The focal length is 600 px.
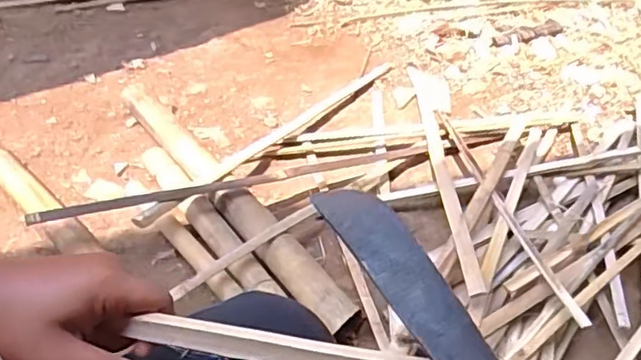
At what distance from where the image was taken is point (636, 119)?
145.5 cm

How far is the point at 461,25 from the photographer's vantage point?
180.0cm

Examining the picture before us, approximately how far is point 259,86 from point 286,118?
19.0 cm

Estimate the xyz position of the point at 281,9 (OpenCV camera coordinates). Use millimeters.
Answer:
(-111, -525, 1918)

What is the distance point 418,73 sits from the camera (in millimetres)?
1647

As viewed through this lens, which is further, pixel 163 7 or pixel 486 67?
pixel 163 7

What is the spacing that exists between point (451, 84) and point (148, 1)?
973 millimetres

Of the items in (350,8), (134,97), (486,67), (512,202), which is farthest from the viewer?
(350,8)

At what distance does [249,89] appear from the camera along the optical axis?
1.548 metres

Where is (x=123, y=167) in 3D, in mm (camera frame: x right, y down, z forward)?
(-407, -23, 1298)

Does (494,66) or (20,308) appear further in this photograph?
(494,66)

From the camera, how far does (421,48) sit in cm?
171.5

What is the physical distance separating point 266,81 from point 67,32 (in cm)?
62.2

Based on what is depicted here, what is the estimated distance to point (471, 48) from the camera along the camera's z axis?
171.4cm

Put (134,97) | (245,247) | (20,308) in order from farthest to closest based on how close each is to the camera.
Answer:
(134,97)
(245,247)
(20,308)

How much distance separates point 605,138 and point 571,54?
38.2 cm

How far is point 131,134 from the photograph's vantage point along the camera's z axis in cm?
139.1

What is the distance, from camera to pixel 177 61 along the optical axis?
1639 millimetres

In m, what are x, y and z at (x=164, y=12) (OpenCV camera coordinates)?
(-0.461, -0.501, 1.899)

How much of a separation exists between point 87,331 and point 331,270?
0.717 meters

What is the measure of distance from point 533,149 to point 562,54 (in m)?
0.522

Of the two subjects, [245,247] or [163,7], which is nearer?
[245,247]

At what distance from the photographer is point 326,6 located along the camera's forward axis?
1.904 metres
